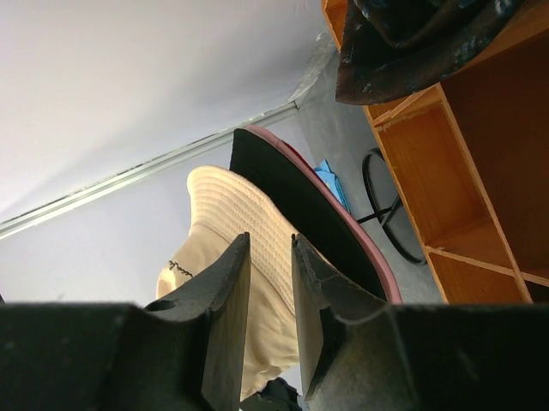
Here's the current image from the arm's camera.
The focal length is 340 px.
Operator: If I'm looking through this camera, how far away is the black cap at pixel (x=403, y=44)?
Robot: 0.110 m.
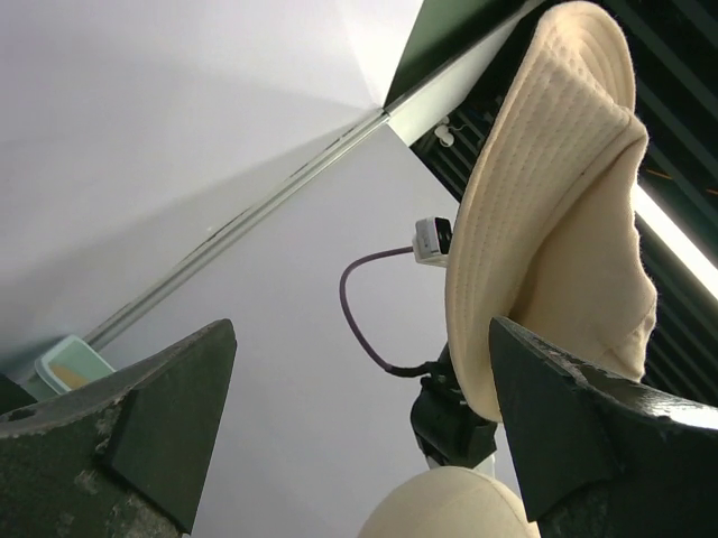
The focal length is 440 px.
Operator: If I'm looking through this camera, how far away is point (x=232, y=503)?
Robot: 0.844 m.
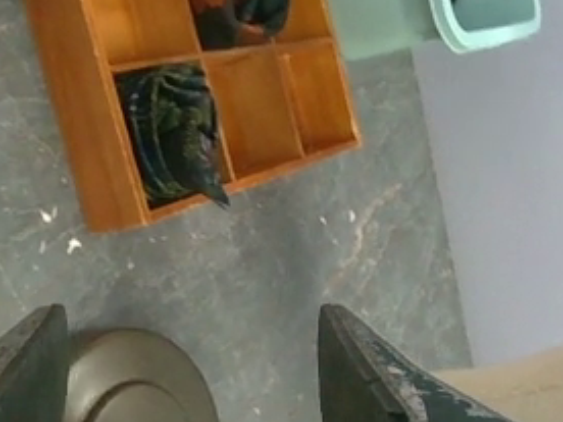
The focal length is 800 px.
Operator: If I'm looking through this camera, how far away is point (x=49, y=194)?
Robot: 0.451 m.
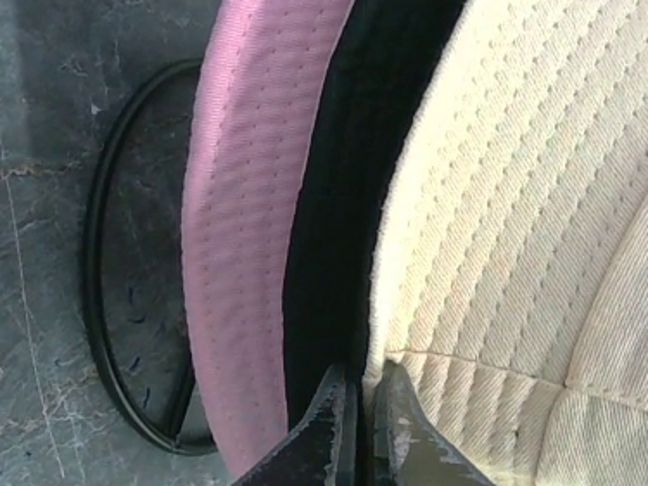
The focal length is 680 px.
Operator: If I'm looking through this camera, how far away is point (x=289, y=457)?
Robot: 0.090 m.
